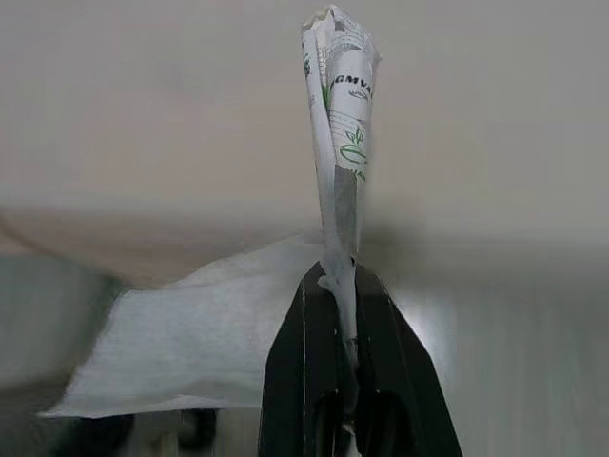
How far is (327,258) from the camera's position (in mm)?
83

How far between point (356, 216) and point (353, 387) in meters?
0.04

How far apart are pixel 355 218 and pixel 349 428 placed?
0.136 feet

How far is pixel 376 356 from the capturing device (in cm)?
6.7

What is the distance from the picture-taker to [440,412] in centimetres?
6.2

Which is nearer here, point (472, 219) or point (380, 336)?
point (380, 336)

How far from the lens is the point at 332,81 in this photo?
0.352ft

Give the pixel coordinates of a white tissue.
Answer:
(205, 332)

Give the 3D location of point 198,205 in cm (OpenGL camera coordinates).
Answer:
(-7.7, 1.0, -27.8)

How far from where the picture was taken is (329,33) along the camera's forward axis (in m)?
0.12

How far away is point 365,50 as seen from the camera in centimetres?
11.6

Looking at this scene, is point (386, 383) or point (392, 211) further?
point (392, 211)

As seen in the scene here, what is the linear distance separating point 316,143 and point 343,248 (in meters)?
0.03

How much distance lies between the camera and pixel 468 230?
236mm

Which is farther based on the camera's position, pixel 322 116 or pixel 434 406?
pixel 322 116

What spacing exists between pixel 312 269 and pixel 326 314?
13 mm

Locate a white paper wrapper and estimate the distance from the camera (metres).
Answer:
(340,104), 0.101 metres

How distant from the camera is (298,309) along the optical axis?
0.250 feet

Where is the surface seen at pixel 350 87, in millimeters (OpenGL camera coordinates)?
(13, 36, -106)
